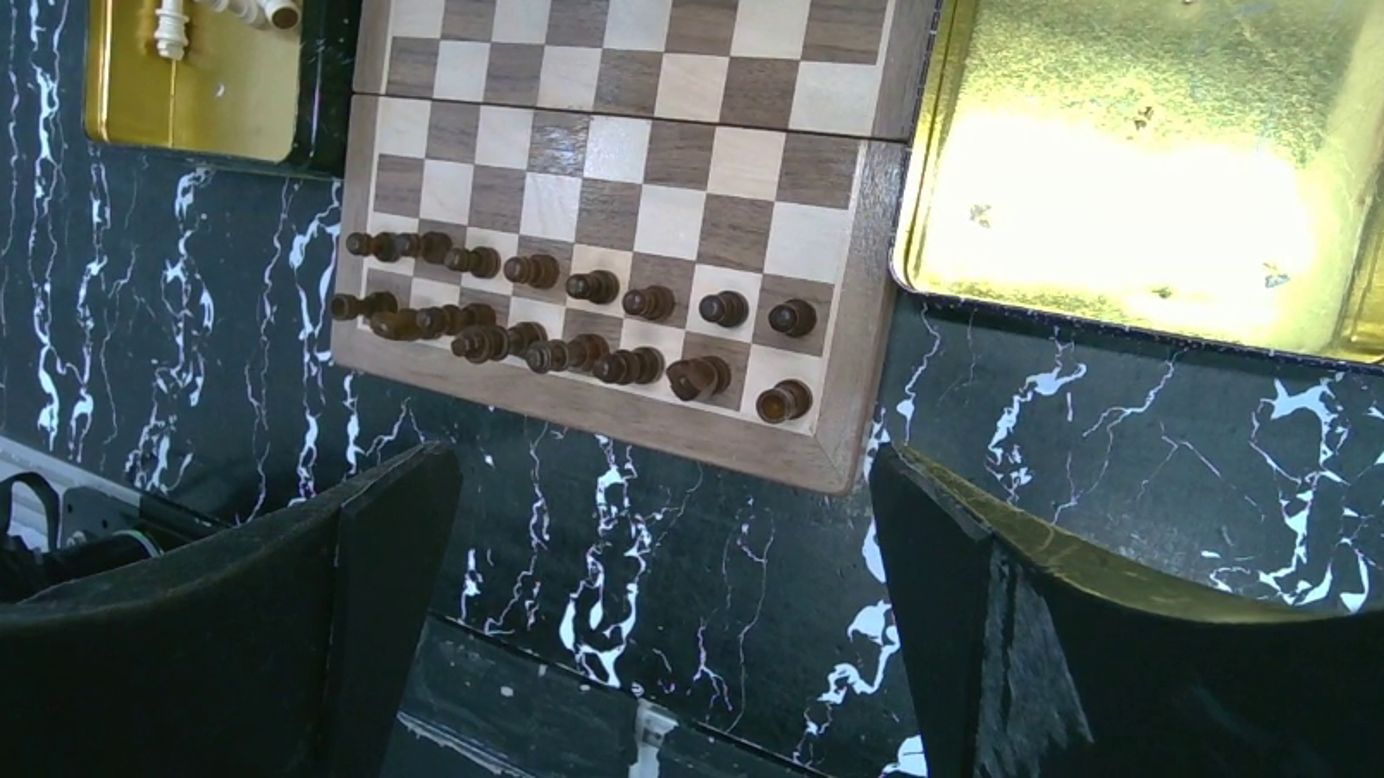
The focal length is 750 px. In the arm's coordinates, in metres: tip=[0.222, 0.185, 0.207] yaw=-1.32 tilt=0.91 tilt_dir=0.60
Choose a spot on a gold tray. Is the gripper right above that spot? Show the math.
Gold tray: at (1166, 185)
Going straight down, the gripper lands at: (840, 401)
Offset right in the picture: about 0.118 m
Offset up in the picture: about 0.082 m
Picture right, in the arm's axes = (cos(yaw), sin(yaw)) = (cos(-1.32), sin(-1.32)) = (0.248, -0.969)
Picture up, in the arm's axes = (-sin(yaw), cos(yaw)) = (0.969, 0.248)
Move = offset right * picture right + offset up * picture up = 0.118 * (0.248, -0.969) + 0.082 * (0.969, 0.248) = (0.109, -0.094) m
New position = tip + move = (0.222, 0.185) + (0.109, -0.094) = (0.331, 0.091) m
Distance to move = sqrt(0.109^2 + (-0.094)^2) = 0.144 m
Lined up (within 0.02 m)? 0.144 >= 0.02, so no
